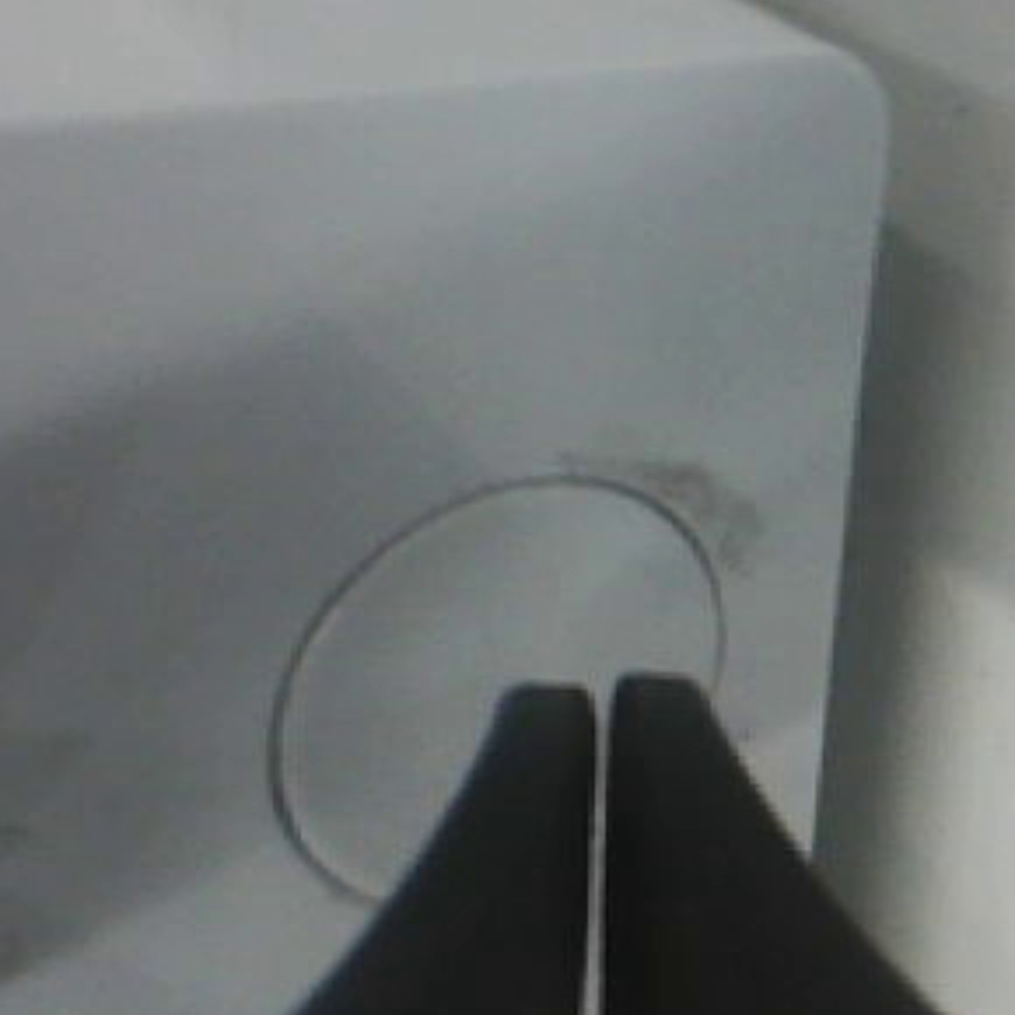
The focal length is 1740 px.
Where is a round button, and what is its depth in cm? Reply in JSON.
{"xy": [397, 715], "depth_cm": 13.0}
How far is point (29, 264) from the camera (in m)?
0.11
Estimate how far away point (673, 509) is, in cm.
13.5
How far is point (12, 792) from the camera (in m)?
0.12
